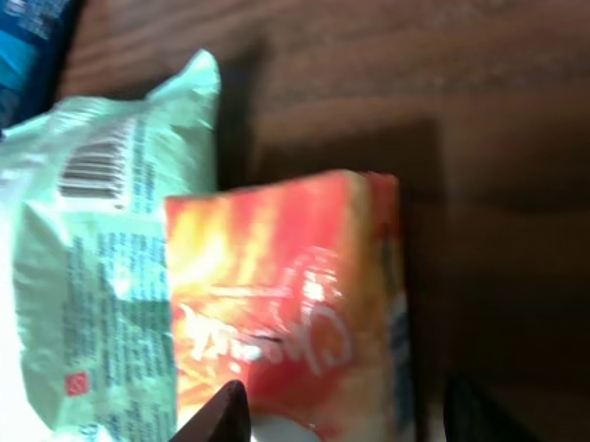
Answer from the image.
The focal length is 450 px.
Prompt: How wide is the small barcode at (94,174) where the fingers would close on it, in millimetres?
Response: 14 mm.

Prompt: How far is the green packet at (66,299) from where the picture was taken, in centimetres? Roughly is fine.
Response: 11 cm.

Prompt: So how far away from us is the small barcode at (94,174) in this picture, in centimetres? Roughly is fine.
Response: 11 cm.

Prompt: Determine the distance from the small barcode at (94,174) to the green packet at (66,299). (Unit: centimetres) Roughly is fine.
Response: 3 cm.

